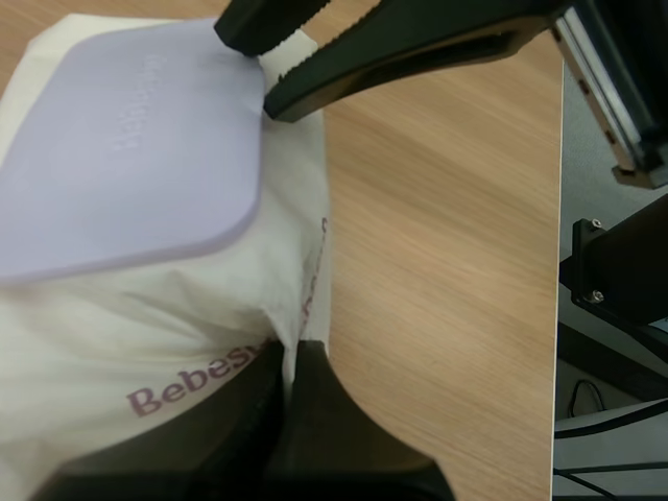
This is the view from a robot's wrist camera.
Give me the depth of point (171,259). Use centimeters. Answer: 9.3
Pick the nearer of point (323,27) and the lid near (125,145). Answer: lid near (125,145)
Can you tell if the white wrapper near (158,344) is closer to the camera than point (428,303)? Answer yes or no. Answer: yes
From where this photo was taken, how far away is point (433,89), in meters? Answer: 0.340
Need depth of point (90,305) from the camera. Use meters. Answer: 0.093
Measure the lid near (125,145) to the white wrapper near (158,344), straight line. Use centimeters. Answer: 5.3
